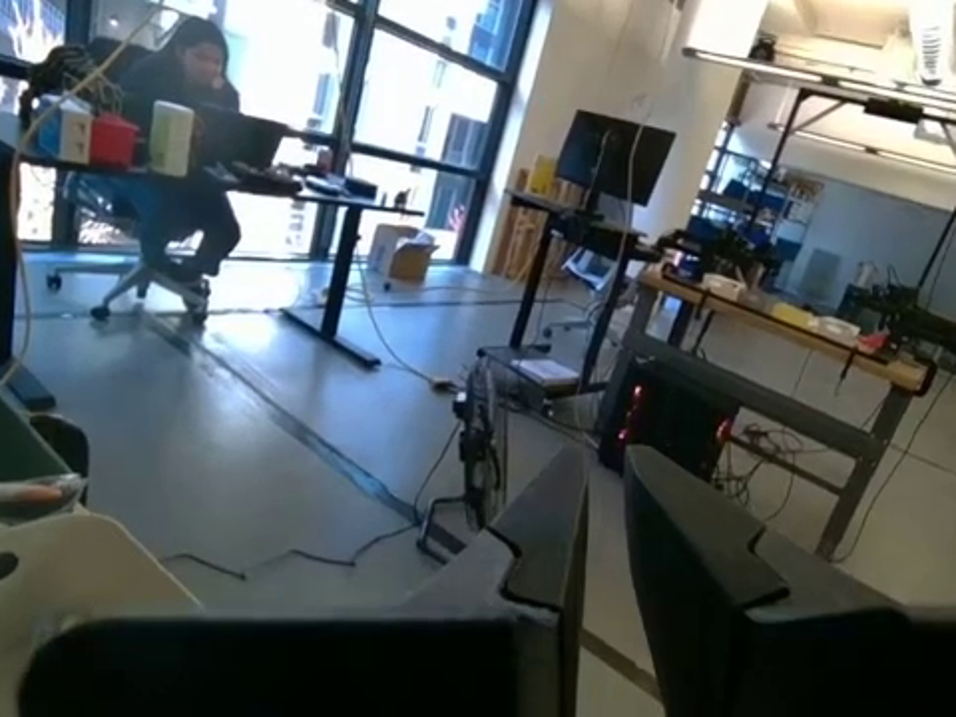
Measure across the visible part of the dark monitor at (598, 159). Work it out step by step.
Physical span ≈ 49.7 cm
Edges: (564, 147), (656, 181)
Span in the image = sqrt((656 - 564)^2 + (181 - 147)^2) = 98 px
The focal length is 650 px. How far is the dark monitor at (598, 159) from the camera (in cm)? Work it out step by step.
Distance from the camera = focal length * physical span / span in the image = 650 * 49.7 / 98 = 329.6 cm
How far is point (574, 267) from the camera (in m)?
4.47
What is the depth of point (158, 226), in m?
2.59
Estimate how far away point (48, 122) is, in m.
1.79
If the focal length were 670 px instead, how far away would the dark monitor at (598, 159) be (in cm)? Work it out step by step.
Distance from the camera = focal length * physical span / span in the image = 670 * 49.7 / 98 = 339.8 cm
